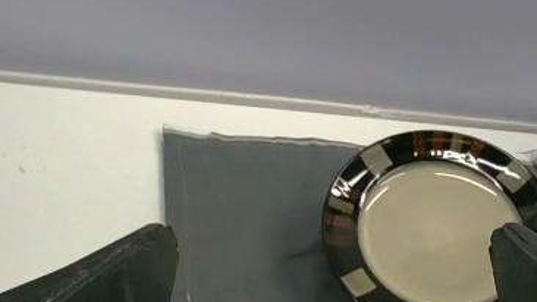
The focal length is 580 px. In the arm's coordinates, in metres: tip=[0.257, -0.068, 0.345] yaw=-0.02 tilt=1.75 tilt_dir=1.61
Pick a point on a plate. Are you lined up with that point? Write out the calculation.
Plate: pixel (429, 232)
Where the gripper would land, going straight down: below the image
Error right in the image ≈ 0.157 m
Error up in the image ≈ 0.273 m
Image right, in the arm's axes = (cos(yaw), sin(yaw)) = (cos(-0.02), sin(-0.02)) = (1.000, -0.020)
Image up, in the arm's axes = (-sin(yaw), cos(yaw)) = (0.020, 1.000)
Move = error right · image right + error up · image up = 0.157 · (1.000, -0.020) + 0.273 · (0.020, 1.000) = (0.162, 0.270) m
New position = tip + move = (0.257, -0.068) + (0.162, 0.270) = (0.419, 0.202) m
Length of the move = √(0.162² + 0.270²) = 0.315 m
Lined up (within 0.02 m)? 0.315 ≥ 0.02, so no
